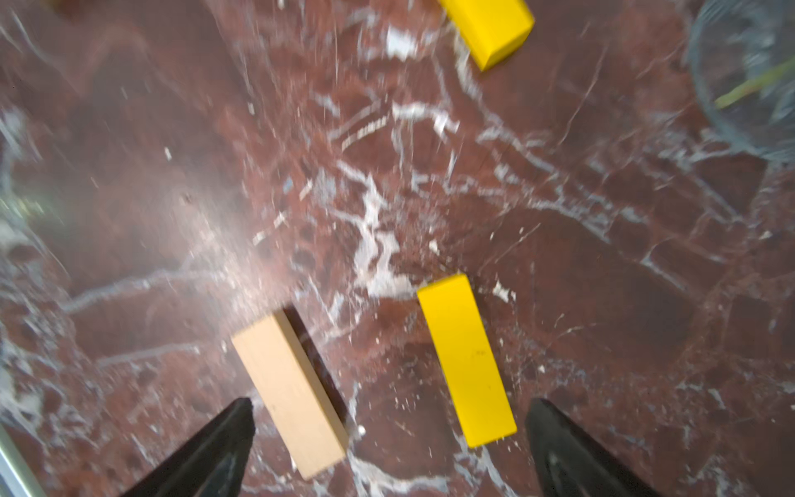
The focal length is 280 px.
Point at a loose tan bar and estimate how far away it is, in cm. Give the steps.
Location: (290, 394)
Opposite edges: (256, 321), (330, 466)
Apparent size = √((330 − 256)² + (466 − 321)²) = 163 px
True size ≈ 9.1 cm
Depth = focal length × true size / apparent size = 280 × 9.1 / 163 = 15.6 cm
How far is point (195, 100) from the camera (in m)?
0.17
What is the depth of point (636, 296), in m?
0.17
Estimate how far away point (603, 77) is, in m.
0.17
